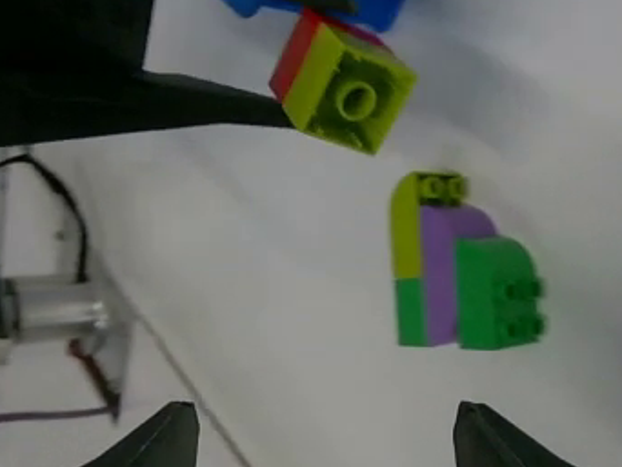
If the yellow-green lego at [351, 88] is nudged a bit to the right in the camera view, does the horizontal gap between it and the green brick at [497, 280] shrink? Yes.
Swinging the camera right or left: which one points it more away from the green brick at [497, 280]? Left.
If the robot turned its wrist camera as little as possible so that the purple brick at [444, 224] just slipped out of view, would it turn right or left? Left.
